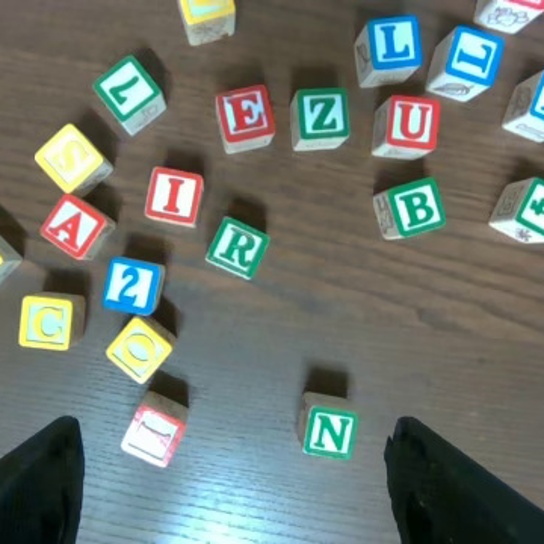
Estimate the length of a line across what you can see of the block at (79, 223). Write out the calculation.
True size: about 3.1 cm
Edge pixels: (62, 250), (91, 206)
Size in pixels = sqrt((91 - 62)^2 + (250 - 206)^2) = 53 px
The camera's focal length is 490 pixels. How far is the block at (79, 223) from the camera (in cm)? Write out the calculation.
Distance from the camera = focal length * true size / size in pixels = 490 * 3.1 / 53 = 28.7 cm
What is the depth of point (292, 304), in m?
0.321
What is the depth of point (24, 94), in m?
0.313
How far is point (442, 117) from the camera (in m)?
0.320
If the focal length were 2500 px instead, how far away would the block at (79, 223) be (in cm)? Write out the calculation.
Distance from the camera = focal length * true size / size in pixels = 2500 * 3.1 / 53 = 146.2 cm
